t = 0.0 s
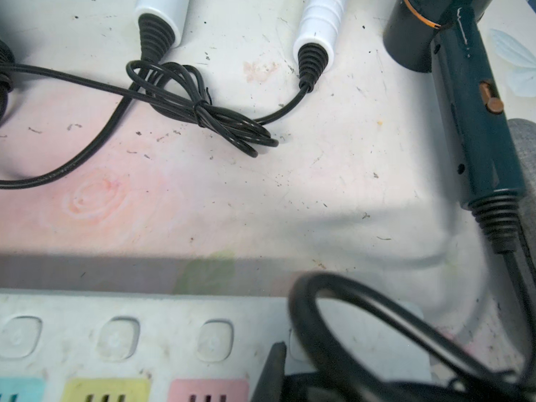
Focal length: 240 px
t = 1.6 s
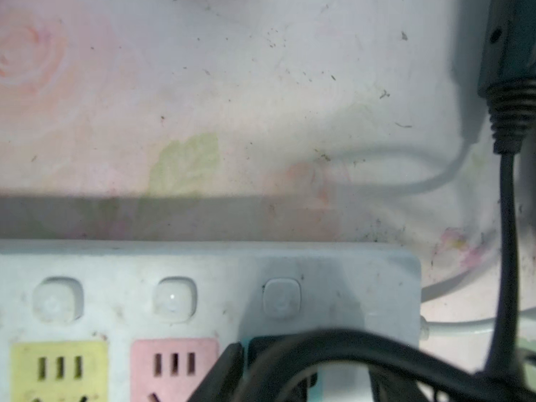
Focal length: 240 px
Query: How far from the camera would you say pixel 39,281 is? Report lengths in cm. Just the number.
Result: 10.0
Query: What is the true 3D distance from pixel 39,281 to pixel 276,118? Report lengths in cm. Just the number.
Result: 11.5
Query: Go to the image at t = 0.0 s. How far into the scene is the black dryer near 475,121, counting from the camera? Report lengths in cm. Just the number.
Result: 13.4
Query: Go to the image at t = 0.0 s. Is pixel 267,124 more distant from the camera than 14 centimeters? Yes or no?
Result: yes
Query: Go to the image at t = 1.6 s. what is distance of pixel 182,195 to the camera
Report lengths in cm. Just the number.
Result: 13.1
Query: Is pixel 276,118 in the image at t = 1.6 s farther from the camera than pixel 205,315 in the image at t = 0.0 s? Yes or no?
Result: yes
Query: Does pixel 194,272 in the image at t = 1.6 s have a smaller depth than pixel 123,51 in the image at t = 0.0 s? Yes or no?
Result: yes
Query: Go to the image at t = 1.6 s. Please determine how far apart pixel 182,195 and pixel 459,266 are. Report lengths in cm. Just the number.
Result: 15.5
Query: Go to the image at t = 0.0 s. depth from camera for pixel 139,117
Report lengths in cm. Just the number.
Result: 18.8
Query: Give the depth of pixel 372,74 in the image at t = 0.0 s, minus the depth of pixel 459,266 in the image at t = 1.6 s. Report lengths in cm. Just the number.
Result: 7.8
